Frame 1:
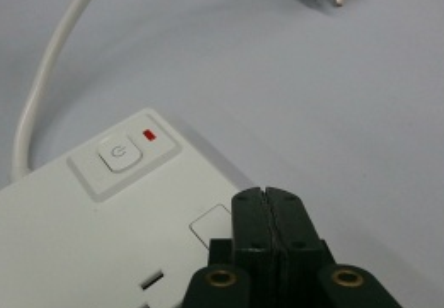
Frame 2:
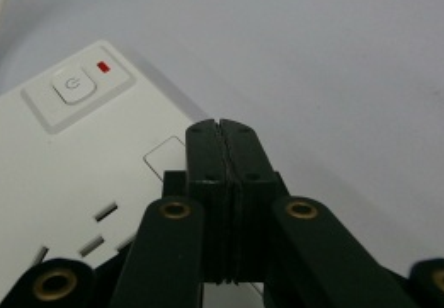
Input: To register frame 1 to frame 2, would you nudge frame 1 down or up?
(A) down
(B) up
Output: B
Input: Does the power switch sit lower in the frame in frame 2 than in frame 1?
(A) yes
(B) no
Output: B
